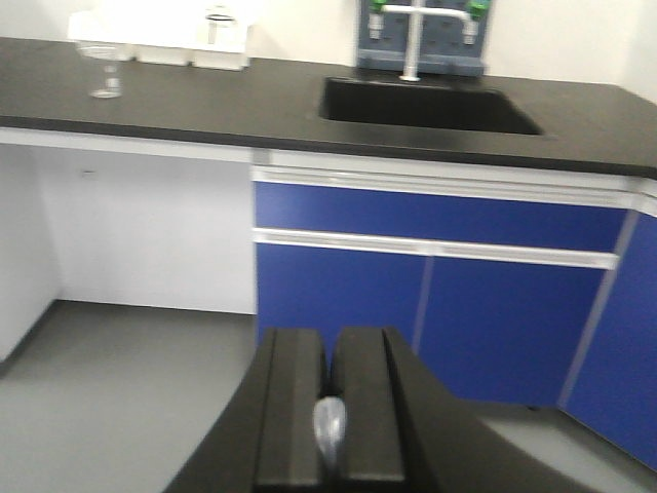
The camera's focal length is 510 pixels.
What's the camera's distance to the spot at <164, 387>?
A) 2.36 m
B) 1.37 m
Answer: B)
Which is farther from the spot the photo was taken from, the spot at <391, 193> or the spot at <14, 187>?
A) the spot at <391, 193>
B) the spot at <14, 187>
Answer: B)
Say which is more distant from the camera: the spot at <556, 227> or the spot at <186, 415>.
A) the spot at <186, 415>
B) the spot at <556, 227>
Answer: A)
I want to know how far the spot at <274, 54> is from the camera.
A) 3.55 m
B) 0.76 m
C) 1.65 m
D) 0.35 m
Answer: C)
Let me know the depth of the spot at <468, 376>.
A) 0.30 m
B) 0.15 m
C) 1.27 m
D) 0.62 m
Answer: C)
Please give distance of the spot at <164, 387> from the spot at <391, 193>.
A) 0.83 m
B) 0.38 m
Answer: A)
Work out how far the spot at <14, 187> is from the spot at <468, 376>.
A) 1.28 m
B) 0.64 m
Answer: A)
